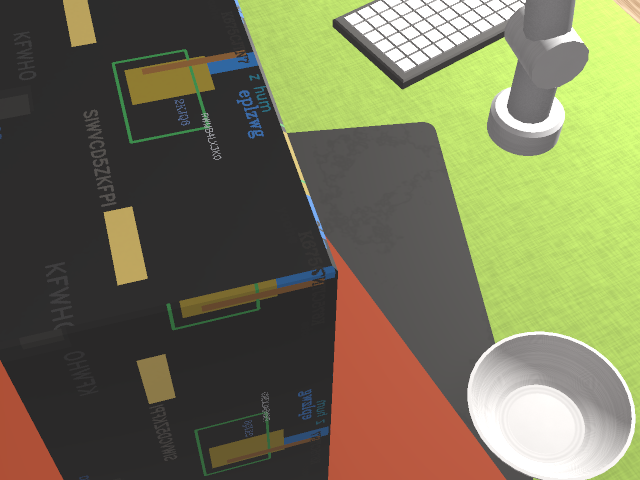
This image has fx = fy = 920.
* **less depth (the bowl at pixel (x=551, y=406) vs the point at (x=30, y=29)):** the point at (x=30, y=29)
* **distance to the point at (x=602, y=23) minus distance to the point at (x=451, y=387):** 29.6cm
* **closest between the point at (x=392, y=10) and the point at (x=627, y=369):** the point at (x=627, y=369)
* **the point at (x=52, y=123) depth value:** 17.4cm
* **camera range to the point at (x=586, y=374):** 77.5cm
